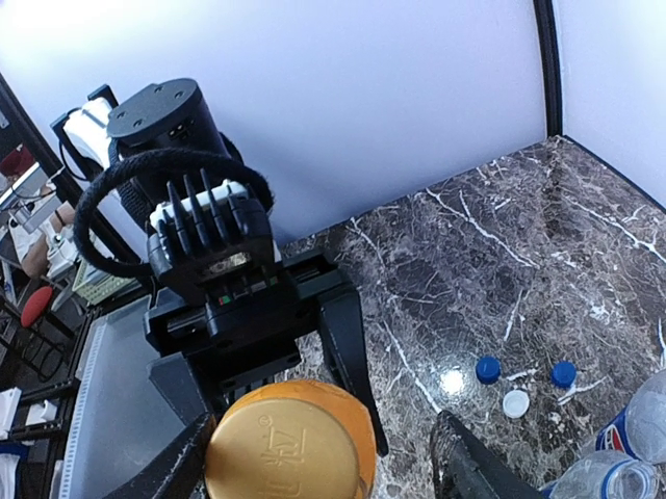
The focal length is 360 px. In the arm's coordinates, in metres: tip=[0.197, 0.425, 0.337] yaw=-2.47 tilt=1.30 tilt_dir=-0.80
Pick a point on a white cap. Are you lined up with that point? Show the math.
White cap: at (515, 403)
Where the gripper would land if it went straight down: (324, 431)
Offset right in the image ≈ 0.120 m
Offset up in the image ≈ 0.101 m
Image right, in the arm's axes = (cos(yaw), sin(yaw)) = (cos(-2.47), sin(-2.47)) = (-0.783, -0.622)
Image up, in the arm's axes = (-sin(yaw), cos(yaw)) = (0.622, -0.783)
Move = offset right * image right + offset up * image up = 0.120 * (-0.783, -0.622) + 0.101 * (0.622, -0.783) = (-0.031, -0.154) m
New position = tip + move = (0.197, 0.425) + (-0.031, -0.154) = (0.166, 0.271) m
Distance to move = sqrt((-0.031)^2 + (-0.154)^2) = 0.157 m
Lined up (within 0.02 m)? 0.157 >= 0.02, so no
